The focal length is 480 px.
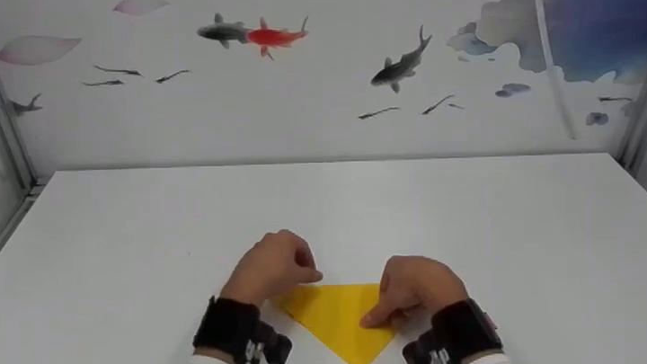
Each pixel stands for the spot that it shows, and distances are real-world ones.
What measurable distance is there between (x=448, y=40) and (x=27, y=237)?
2.577 feet

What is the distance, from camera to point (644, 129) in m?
0.936

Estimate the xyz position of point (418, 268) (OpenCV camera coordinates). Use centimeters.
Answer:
(11.2, 10.1, 57.9)

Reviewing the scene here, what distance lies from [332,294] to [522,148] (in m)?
0.542

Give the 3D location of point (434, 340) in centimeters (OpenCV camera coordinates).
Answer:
(12.2, 17.2, 54.8)

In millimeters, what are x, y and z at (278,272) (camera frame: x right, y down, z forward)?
(-53, 107, 584)

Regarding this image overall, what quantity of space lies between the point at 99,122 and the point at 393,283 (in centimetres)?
62.8

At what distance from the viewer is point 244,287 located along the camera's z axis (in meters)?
0.552

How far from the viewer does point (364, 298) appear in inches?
26.98

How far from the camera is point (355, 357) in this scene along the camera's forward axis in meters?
0.625

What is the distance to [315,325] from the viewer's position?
65.9 cm

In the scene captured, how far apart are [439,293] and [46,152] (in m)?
0.781

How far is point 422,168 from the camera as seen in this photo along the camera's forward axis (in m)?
0.958

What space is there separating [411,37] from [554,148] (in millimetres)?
398

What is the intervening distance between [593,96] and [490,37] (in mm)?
251

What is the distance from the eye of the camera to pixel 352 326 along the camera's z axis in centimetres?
65.4

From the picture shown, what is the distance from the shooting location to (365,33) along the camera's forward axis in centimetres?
81.8

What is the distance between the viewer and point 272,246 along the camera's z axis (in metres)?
0.614
